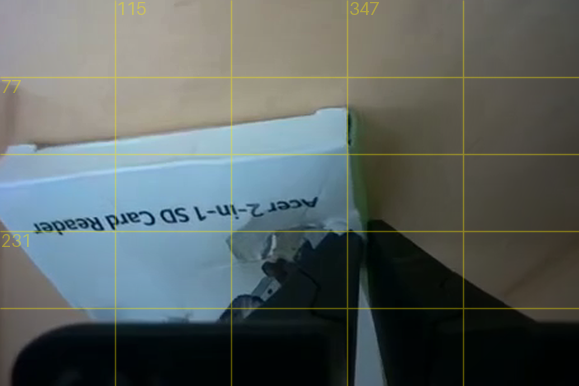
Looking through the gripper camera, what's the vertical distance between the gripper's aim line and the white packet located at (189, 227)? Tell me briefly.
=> The white packet located at (189, 227) is 1.0 cm up.
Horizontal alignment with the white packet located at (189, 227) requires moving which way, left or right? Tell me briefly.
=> Easy: left.
